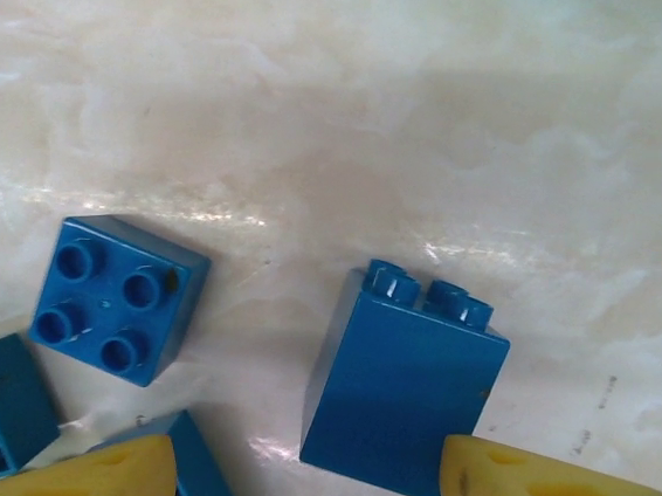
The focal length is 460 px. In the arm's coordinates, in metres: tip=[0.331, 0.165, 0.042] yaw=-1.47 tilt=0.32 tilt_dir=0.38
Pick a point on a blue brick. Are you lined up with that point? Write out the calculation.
Blue brick: at (411, 362)
Where the gripper would land: (308, 456)
Offset right in the image ≈ 0.020 m
Offset up in the image ≈ 0.021 m
Image right, in the arm's axes = (cos(yaw), sin(yaw)) = (cos(-1.47), sin(-1.47)) = (0.101, -0.995)
Image up, in the arm's axes = (-sin(yaw), cos(yaw)) = (0.995, 0.101)
Move = offset right × image right + offset up × image up = 0.020 × (0.101, -0.995) + 0.021 × (0.995, 0.101) = (0.023, -0.018) m
Goal = tip + move = (0.331, 0.165) + (0.023, -0.018) = (0.354, 0.147) m
Distance to move = √(0.023² + (-0.018)²) = 0.029 m
Lined up (within 0.02 m)? 0.029 ≥ 0.02, so no
